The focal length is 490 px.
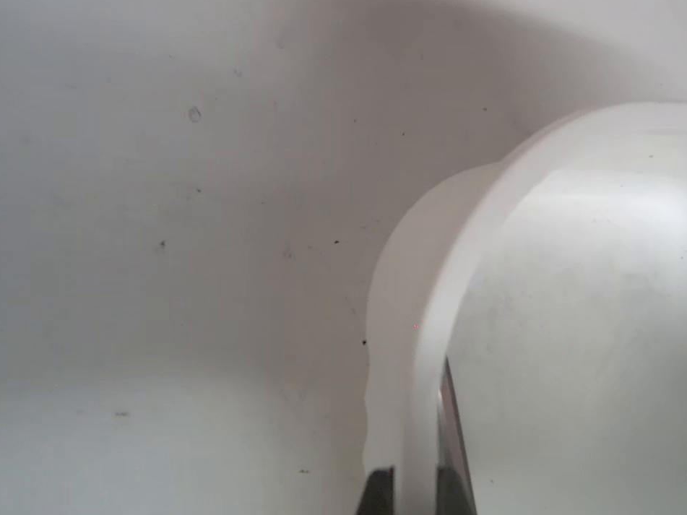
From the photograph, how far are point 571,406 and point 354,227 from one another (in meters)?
0.101

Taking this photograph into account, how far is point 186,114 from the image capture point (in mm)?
190

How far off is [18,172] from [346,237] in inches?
4.39

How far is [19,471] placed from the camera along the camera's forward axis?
169 mm

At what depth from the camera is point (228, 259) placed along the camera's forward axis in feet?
0.616

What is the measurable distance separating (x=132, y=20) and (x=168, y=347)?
11.3cm

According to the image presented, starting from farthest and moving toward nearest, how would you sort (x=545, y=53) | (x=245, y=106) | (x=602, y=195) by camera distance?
(x=545, y=53) > (x=245, y=106) > (x=602, y=195)

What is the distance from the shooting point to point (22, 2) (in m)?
0.182

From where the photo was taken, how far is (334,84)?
0.667 feet

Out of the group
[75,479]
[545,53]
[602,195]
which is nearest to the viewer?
[602,195]

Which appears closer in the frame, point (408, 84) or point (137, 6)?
point (137, 6)

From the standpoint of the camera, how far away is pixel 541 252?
150 millimetres

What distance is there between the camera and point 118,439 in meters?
0.175

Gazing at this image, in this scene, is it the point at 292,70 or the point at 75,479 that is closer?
the point at 75,479

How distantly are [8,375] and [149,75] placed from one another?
0.339ft

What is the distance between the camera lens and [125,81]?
187mm

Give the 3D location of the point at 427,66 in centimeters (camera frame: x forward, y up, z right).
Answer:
(21.4, 8.2, 3.9)

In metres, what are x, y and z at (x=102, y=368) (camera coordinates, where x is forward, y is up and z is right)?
(0.176, -0.033, -0.077)

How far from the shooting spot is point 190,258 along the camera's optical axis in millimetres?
185

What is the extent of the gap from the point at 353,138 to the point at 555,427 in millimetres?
127

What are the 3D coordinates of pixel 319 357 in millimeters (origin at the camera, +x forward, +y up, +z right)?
(191, -35, -7)

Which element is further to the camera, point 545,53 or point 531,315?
point 545,53
